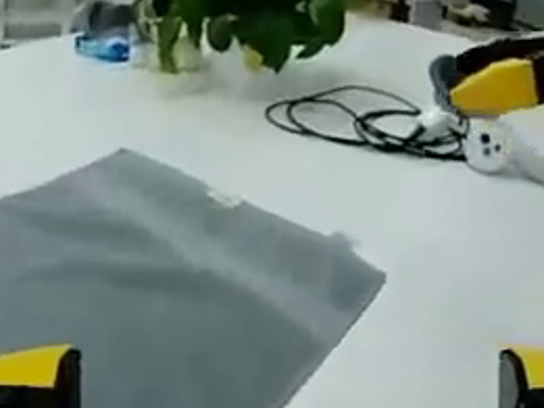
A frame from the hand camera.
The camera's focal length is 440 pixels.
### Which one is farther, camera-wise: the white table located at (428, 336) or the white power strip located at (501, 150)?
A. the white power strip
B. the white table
A

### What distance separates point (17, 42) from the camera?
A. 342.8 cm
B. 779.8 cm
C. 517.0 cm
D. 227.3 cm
D

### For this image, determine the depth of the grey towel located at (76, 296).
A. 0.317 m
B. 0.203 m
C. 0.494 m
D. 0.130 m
A

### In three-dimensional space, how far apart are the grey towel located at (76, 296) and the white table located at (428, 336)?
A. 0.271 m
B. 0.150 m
A

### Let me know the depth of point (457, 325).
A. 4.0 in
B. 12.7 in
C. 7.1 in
B

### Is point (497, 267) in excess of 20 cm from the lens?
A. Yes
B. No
A

